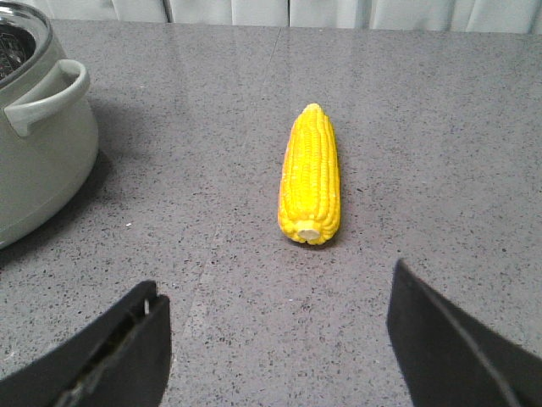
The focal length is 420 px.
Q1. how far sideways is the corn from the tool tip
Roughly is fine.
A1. 3 centimetres to the right.

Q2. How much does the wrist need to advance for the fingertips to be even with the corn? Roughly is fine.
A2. 21 centimetres.

